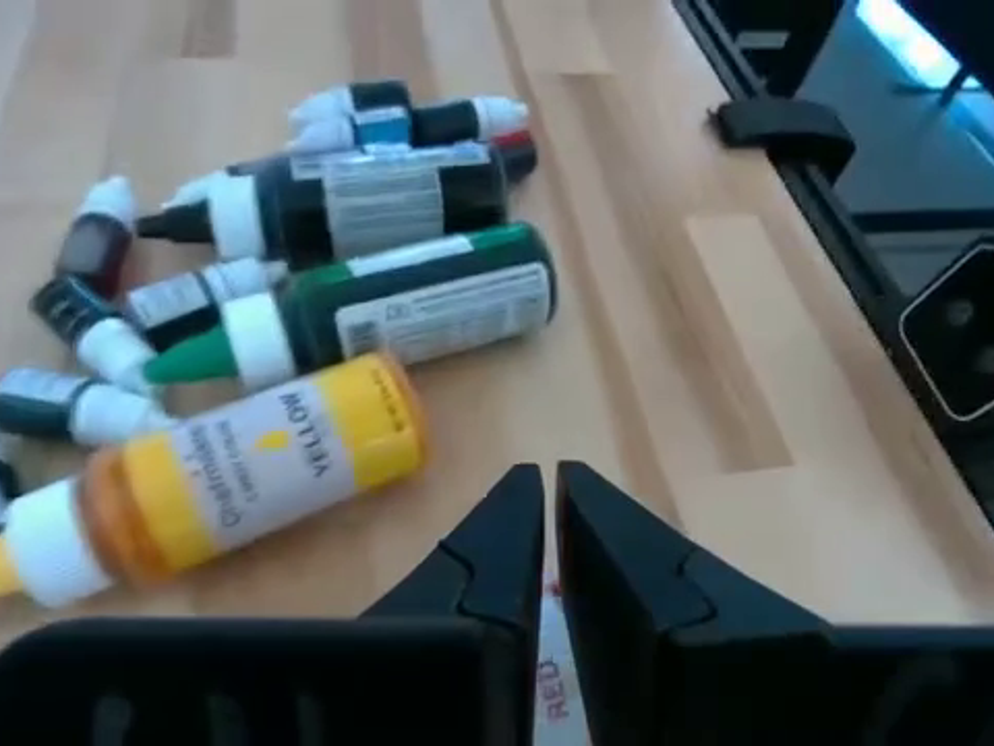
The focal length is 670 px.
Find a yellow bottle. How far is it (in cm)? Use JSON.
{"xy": [189, 490], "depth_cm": 15.2}
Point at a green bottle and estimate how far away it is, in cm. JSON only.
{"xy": [452, 293], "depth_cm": 19.4}
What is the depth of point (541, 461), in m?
0.20
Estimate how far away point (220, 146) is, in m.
0.27
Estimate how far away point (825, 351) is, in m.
0.24
